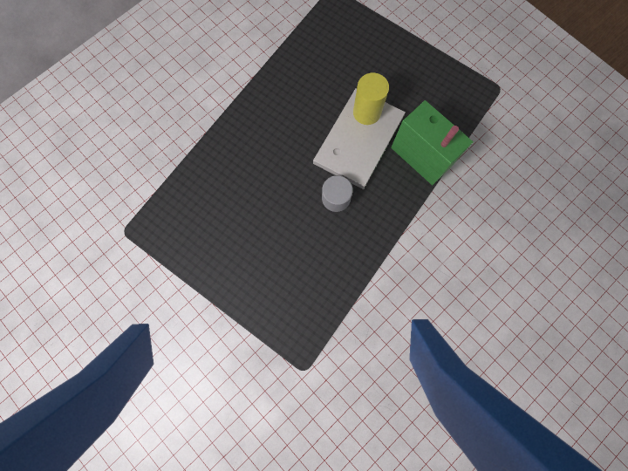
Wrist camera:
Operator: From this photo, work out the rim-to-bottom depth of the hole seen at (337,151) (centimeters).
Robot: 0.3
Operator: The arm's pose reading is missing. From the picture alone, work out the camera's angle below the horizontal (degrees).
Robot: 77
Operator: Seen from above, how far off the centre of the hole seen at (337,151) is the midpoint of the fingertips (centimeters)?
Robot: 20.6
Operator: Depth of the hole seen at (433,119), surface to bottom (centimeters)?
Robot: 0.5
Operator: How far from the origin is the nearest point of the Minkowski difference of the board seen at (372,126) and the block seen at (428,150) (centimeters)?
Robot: 0.5
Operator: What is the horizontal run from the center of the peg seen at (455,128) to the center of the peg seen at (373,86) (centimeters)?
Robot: 9.9
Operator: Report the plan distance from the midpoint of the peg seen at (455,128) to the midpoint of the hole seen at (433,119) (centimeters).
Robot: 2.9
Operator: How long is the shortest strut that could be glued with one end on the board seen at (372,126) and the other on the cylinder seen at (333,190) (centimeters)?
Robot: 0.8
